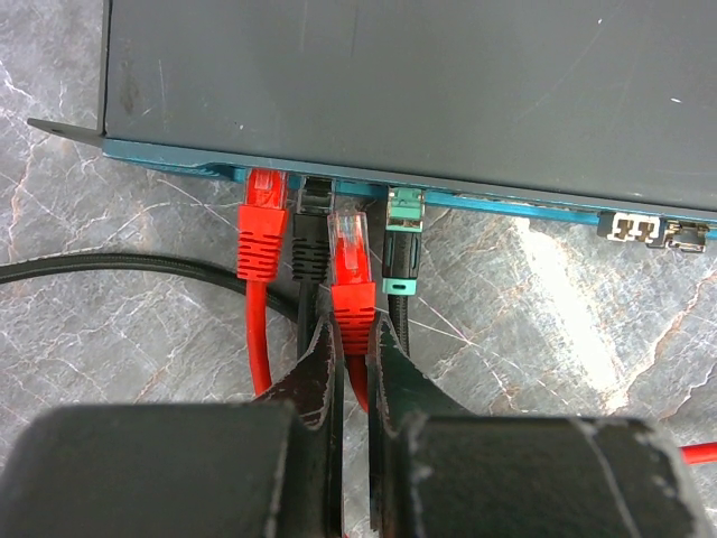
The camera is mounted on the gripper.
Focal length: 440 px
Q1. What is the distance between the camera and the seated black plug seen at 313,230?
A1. 13.9 centimeters

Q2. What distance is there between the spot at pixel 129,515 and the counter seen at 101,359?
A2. 15.7 centimeters

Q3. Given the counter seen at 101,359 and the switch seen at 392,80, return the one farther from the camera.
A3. The counter

